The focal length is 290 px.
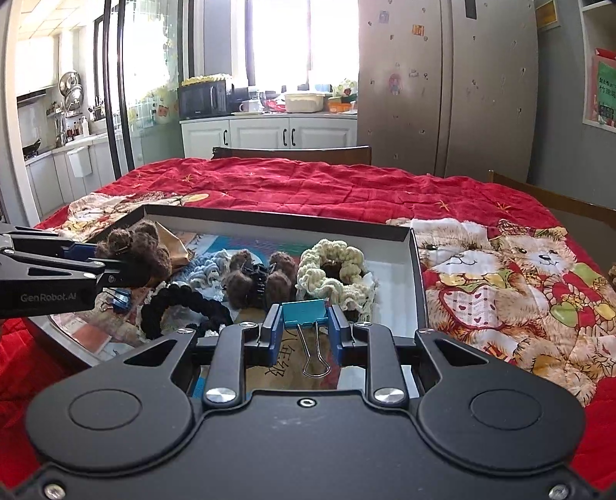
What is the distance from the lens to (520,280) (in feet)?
0.775

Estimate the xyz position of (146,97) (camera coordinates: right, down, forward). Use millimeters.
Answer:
(-1191, -1082, 1690)

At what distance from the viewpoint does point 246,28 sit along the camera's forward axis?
1.864m

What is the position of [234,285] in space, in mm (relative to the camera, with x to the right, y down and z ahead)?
(-52, 31, 201)

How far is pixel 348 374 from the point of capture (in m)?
0.160

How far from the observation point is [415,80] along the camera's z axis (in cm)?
108.6

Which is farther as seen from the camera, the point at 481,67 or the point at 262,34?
the point at 262,34

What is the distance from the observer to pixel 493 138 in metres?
1.082

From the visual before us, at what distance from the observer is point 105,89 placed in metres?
1.307

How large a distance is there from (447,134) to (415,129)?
159mm

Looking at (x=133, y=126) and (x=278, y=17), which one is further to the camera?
(x=278, y=17)

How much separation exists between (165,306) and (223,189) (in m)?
0.331

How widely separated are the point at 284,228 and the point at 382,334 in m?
0.210

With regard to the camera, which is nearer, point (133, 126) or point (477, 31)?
point (477, 31)

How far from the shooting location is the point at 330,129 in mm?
1663

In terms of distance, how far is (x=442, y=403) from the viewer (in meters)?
0.049

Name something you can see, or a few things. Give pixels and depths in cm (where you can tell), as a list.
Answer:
- black scrunchie [183,301]: 18.9 cm
- cream scrunchie [330,270]
- teal binder clip [303,313]: 14.1 cm
- light blue scrunchie [209,266]: 21.4 cm

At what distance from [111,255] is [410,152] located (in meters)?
1.326
